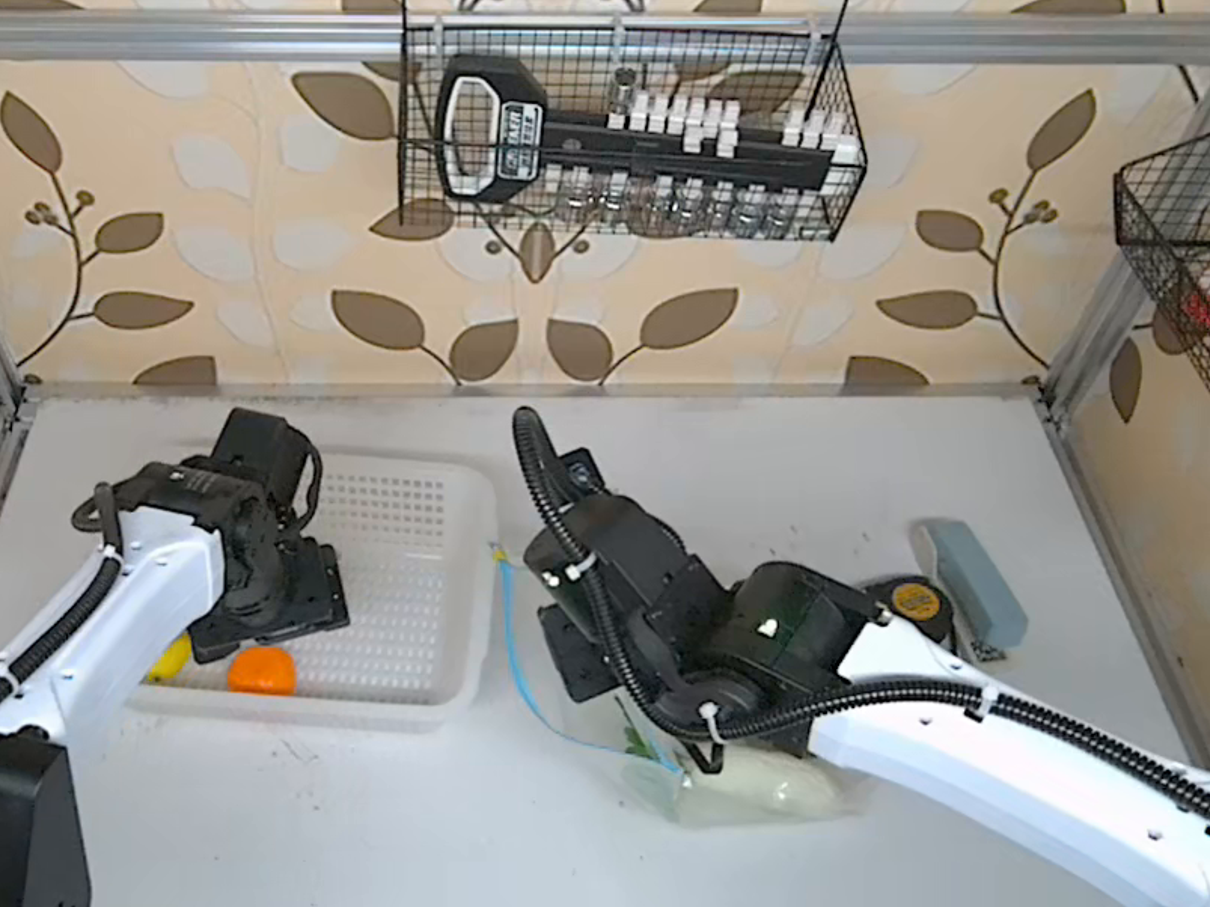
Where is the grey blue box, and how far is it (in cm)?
(986, 597), 98.9 cm
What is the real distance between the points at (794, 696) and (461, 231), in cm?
74.7
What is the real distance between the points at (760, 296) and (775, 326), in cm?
4.4
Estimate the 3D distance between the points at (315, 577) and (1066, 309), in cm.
87.1
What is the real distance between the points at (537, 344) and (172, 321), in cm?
39.7
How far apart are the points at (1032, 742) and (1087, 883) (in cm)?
6.5
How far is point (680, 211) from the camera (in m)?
0.898
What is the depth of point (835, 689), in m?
0.496
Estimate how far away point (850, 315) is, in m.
1.197
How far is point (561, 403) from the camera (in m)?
1.233
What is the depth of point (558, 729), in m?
0.787
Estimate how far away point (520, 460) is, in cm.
55.1
